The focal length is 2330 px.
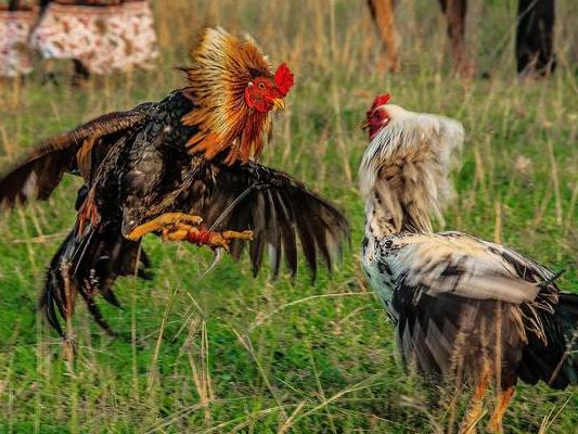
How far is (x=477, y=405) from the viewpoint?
844 cm

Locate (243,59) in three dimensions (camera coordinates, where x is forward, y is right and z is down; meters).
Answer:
(9.67, -0.19, -0.65)

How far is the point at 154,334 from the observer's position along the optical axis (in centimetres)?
1032

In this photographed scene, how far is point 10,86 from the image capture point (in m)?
17.9

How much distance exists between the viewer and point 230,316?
10.8 m

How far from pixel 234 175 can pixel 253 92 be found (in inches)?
27.5

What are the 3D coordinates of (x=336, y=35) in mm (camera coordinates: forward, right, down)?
(20843, 426, -1623)

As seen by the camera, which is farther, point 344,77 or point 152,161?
point 344,77

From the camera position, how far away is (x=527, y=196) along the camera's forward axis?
13.4 metres

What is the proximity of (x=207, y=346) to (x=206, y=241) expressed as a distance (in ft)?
1.41

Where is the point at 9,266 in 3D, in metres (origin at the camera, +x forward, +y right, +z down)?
(11.89, -1.43, 0.25)

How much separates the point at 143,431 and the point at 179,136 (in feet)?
5.75

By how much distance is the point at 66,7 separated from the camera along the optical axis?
1832cm

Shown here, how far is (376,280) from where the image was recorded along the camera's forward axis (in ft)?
28.3

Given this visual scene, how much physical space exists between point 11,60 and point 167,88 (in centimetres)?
167

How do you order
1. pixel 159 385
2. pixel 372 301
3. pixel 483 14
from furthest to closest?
pixel 483 14 > pixel 372 301 > pixel 159 385

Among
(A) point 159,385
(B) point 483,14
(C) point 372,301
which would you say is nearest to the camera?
(A) point 159,385

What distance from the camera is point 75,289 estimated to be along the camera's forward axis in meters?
10.2

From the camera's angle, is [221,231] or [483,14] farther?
[483,14]

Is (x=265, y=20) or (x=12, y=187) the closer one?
(x=12, y=187)

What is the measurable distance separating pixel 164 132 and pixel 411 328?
7.11 ft

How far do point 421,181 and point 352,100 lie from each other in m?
7.08

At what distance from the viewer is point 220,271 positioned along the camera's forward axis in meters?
10.8
